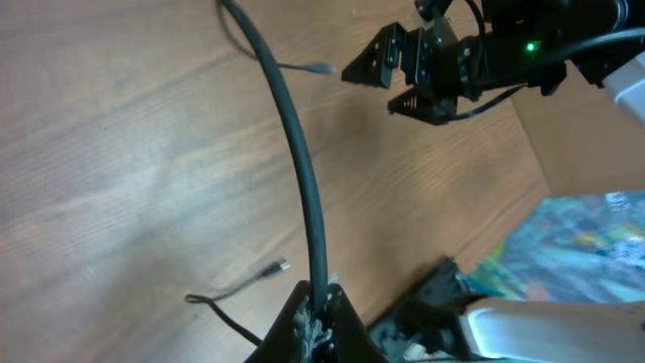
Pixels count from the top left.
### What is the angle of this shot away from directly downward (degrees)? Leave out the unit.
28

